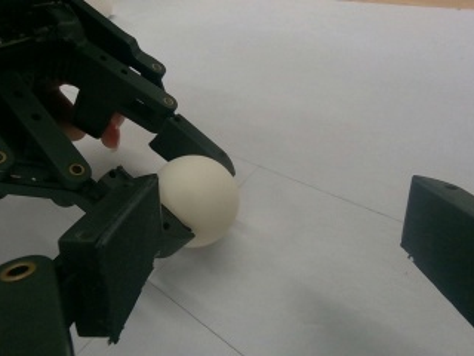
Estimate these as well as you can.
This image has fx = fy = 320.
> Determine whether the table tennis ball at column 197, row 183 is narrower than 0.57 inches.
No
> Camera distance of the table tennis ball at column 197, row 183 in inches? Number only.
5.2
